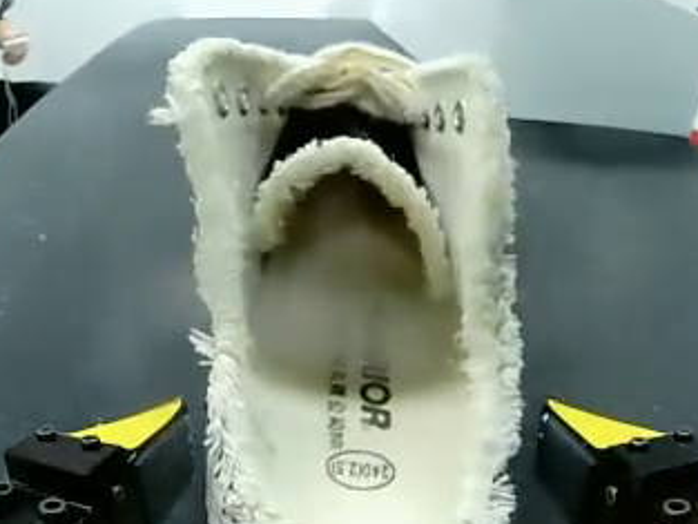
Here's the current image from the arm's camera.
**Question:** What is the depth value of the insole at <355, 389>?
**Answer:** 11.4 cm.

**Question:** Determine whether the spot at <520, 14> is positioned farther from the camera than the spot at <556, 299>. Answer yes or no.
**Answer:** Yes.

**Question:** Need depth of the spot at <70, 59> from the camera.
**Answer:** 133.3 cm.

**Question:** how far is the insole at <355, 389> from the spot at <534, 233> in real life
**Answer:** 16.8 cm.

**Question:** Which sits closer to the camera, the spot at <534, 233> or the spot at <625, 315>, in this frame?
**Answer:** The spot at <625, 315>.

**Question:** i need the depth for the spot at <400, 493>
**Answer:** 9.5 cm.

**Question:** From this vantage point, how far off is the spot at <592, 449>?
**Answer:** 7.7 cm.

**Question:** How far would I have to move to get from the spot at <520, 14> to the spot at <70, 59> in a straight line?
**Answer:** 159.5 cm.

